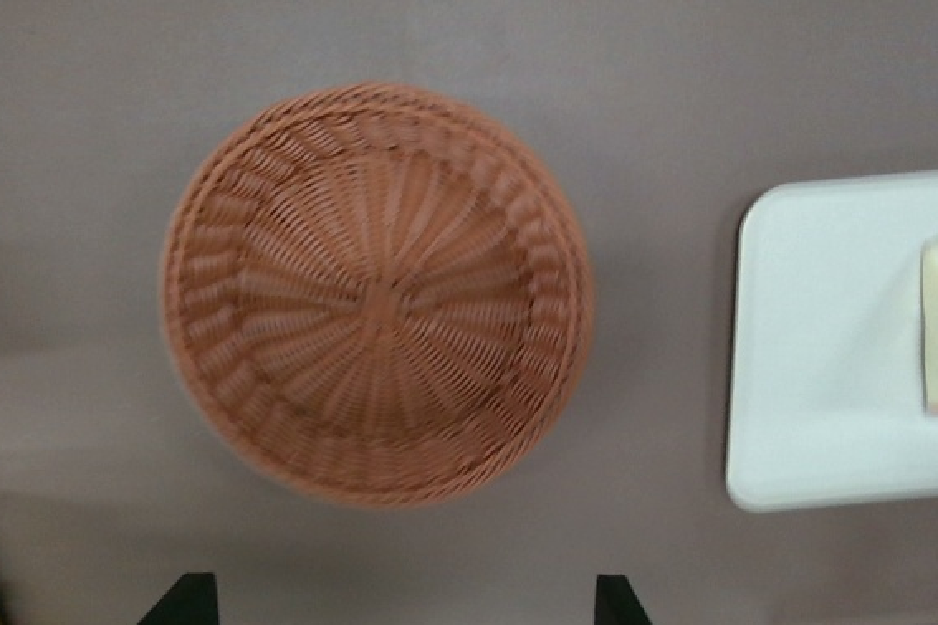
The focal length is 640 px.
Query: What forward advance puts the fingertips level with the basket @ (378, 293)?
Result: around 0.33 meters
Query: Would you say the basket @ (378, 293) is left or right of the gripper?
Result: left
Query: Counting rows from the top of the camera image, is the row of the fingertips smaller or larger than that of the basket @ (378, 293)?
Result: larger
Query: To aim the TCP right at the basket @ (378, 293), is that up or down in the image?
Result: up
